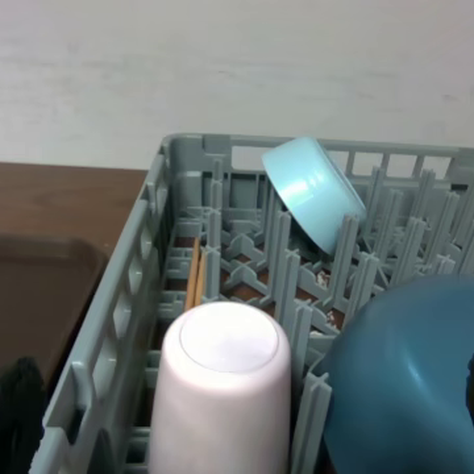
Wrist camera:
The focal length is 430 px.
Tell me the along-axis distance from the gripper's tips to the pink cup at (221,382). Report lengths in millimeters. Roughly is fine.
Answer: 58 mm.
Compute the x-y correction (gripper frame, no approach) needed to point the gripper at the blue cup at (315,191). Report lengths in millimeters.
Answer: Right: 56 mm and down: 44 mm.
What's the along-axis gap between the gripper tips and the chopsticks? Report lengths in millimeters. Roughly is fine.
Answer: 251 mm.
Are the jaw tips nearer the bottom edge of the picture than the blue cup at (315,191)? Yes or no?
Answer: Yes.
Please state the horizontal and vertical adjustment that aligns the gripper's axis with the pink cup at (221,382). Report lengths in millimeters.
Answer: Left: 10 mm and down: 53 mm.
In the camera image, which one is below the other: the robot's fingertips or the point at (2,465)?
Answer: The point at (2,465).
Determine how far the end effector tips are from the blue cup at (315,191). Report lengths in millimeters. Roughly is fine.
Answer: 277 mm.
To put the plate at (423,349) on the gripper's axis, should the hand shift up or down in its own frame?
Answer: Down.
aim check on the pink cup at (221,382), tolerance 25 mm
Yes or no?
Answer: No.
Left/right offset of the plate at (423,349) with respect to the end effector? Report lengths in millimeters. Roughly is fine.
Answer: Right: 83 mm.
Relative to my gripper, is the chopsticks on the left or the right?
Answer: Left.
